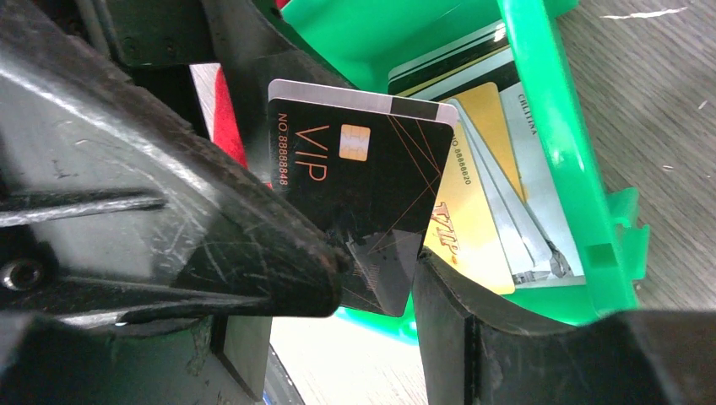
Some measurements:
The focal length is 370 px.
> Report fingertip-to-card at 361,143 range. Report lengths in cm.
6.1 cm.
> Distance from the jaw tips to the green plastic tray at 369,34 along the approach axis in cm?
9.4 cm.
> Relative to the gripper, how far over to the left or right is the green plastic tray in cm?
Right by 1.1 cm.
